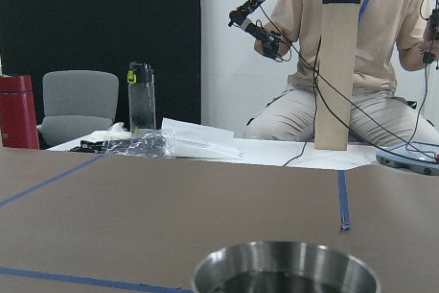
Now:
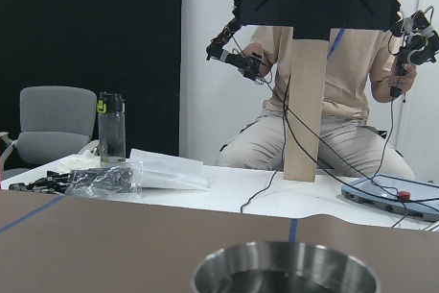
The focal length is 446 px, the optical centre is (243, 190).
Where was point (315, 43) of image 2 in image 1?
[346, 7]
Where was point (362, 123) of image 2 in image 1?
[390, 94]
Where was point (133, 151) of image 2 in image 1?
[165, 120]
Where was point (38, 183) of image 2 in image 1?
[74, 150]
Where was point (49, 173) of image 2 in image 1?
[83, 142]
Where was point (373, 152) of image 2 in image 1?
[404, 122]
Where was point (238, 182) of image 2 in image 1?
[269, 151]
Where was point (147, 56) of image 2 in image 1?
[167, 37]
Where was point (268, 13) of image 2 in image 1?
out of view
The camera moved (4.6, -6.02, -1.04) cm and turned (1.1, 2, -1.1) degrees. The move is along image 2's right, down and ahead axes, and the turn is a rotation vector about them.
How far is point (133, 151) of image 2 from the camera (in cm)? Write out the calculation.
Same point in image 1: (165, 120)
Lens distortion: small
Without the rotation = (165, 120) rotated by (-1.1, -2, 1.1) degrees = (150, 127)
Parallax in y = 127 - 151 = -24 px
Pixels from centre = 127 - 190 = -63 px
Depth = (focal length * move down - pixels from centre * move ahead) / parallax = (446 * (-6.02) - (-63) * (-1.04)) / (-24) = (-2684.92 - 65.52) / (-24) = -2750.44 / (-24) = 114.6 cm
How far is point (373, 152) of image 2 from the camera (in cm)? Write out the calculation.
Same point in image 1: (404, 122)
Lens distortion: small
Without the rotation = (404, 122) rotated by (-1.1, -2, 1.1) degrees = (387, 134)
Parallax in y = 134 - 152 = -18 px
Pixels from centre = 134 - 190 = -56 px
Depth = (focal length * move down - pixels from centre * move ahead) / parallax = (446 * (-6.02) - (-56) * (-1.04)) / (-18) = (-2684.92 - 58.24) / (-18) = -2743.16 / (-18) = 152.4 cm
